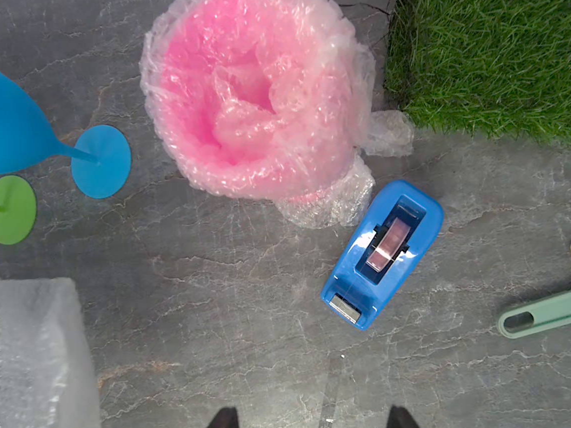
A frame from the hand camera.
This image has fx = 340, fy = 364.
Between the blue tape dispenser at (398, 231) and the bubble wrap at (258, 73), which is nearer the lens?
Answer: The bubble wrap is closer to the camera.
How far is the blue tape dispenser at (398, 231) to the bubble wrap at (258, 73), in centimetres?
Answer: 14.1 centimetres or so.
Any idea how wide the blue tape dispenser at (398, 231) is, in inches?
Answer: Roughly 2.0 inches.
